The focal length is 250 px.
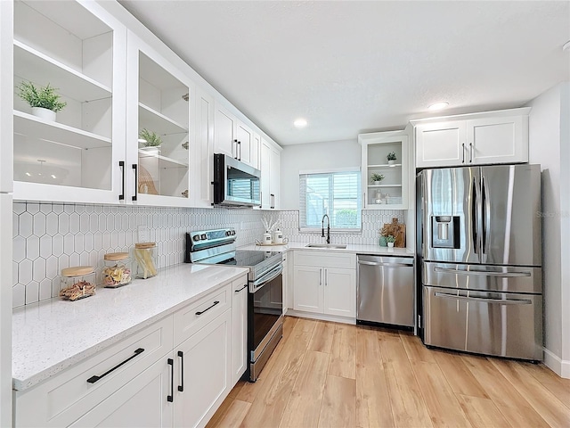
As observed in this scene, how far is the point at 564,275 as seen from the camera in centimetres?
214

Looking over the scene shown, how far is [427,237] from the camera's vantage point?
2596 mm

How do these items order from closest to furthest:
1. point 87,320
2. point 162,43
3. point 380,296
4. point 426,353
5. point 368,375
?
point 87,320
point 162,43
point 368,375
point 426,353
point 380,296

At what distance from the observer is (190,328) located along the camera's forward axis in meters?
1.31

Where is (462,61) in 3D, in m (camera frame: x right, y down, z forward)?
(1.29, -1.10, 1.82)

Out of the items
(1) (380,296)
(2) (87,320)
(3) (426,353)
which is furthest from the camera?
(1) (380,296)

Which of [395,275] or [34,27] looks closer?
[34,27]

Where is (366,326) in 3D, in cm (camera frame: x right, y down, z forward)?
(100, 139, 308)

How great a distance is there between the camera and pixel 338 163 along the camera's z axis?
12.5 ft

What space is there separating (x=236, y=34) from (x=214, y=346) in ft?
6.30

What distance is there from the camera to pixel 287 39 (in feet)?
5.20

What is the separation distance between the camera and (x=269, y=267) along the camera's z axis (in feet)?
7.62

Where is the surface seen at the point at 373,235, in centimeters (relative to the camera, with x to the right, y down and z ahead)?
(129, 32, 364)

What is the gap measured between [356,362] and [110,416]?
2.03 metres

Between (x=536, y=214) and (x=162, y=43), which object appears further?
(x=536, y=214)

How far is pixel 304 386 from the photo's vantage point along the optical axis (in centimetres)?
198

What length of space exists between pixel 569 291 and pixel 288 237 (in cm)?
305

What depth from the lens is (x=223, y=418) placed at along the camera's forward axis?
1.65 meters

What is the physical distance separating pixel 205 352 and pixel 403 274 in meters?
2.30

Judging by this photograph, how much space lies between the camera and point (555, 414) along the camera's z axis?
1.71 m

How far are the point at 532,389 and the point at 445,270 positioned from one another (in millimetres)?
1032

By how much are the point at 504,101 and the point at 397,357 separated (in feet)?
8.90

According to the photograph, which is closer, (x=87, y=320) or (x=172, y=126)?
(x=87, y=320)
